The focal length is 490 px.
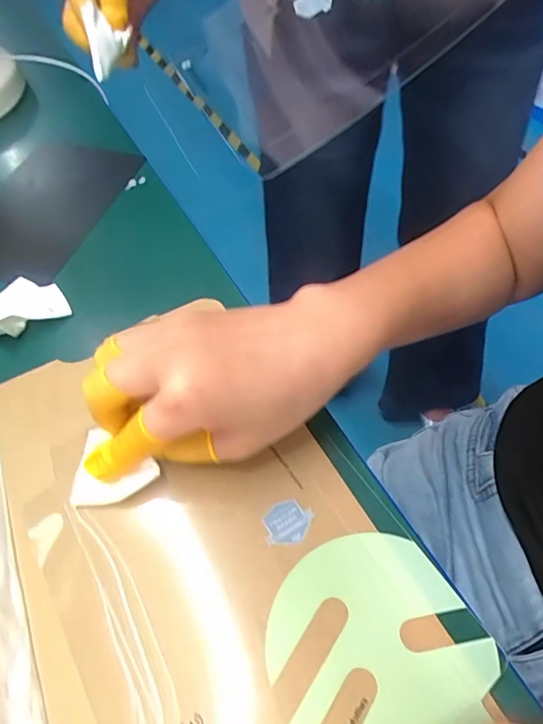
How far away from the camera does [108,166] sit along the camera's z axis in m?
0.426

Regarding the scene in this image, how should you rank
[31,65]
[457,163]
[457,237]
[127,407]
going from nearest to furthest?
[127,407] < [457,237] < [31,65] < [457,163]

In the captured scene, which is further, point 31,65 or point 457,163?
point 457,163

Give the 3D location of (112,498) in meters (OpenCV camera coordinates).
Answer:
(-0.080, 0.070, 0.242)

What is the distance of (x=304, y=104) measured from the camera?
1.829 feet

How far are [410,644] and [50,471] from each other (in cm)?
20.1

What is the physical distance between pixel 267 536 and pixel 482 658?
0.347 feet

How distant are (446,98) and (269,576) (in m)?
0.618

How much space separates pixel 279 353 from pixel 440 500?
0.792ft

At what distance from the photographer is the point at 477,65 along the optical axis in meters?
0.590

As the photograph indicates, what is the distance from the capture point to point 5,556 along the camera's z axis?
234 millimetres

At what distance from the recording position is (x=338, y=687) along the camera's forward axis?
0.194m

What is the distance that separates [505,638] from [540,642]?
0.122 ft

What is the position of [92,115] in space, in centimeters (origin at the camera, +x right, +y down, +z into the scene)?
(-21.0, -28.6, 59.4)

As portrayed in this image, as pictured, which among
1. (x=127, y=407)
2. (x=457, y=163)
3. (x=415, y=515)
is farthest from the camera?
(x=457, y=163)

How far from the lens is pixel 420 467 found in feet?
1.380

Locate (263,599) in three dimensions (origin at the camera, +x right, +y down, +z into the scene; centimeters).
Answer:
(-0.4, 10.9, 21.6)

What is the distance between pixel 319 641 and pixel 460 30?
62.6 centimetres

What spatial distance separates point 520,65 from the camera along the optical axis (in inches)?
23.25

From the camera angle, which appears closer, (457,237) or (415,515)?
(457,237)

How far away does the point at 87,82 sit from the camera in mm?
555

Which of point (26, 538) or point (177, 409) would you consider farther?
point (26, 538)

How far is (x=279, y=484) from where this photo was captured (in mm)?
249
